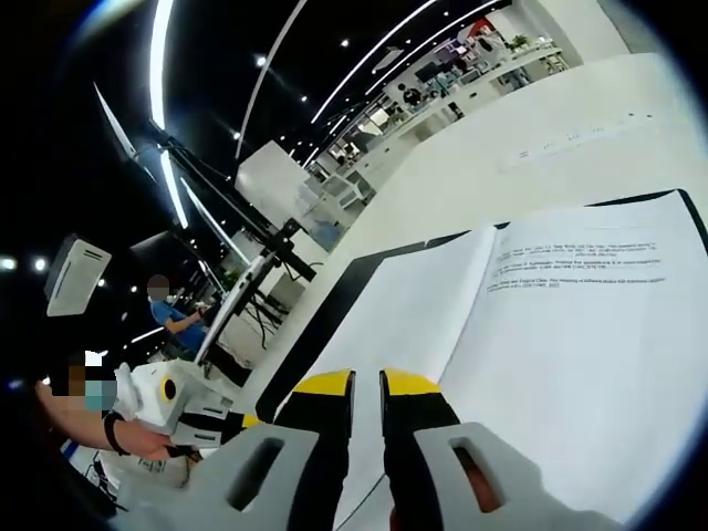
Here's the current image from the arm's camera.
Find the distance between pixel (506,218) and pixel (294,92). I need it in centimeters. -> 495.0 centimeters
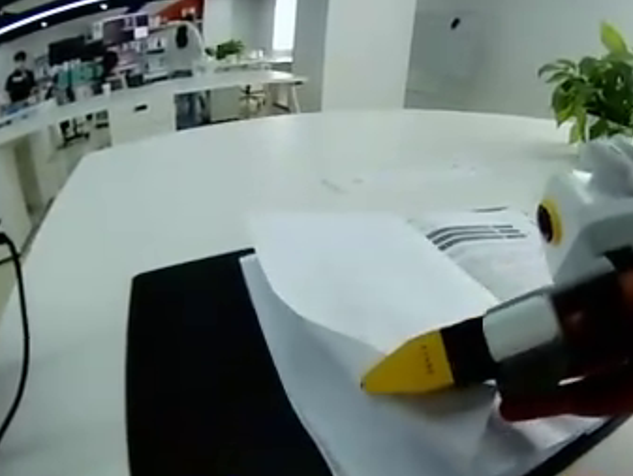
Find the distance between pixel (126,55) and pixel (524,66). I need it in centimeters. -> 422.4 centimeters
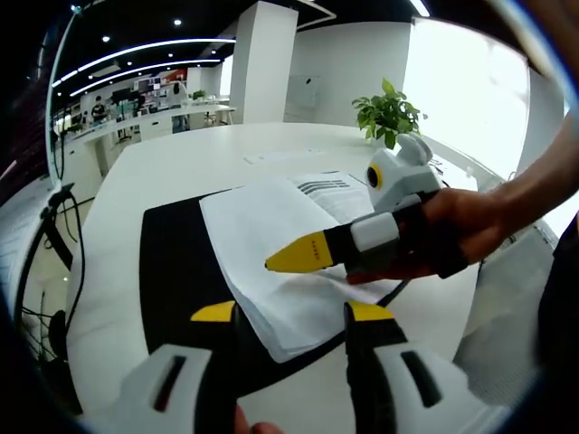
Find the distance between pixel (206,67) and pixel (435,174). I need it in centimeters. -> 780.2 centimeters
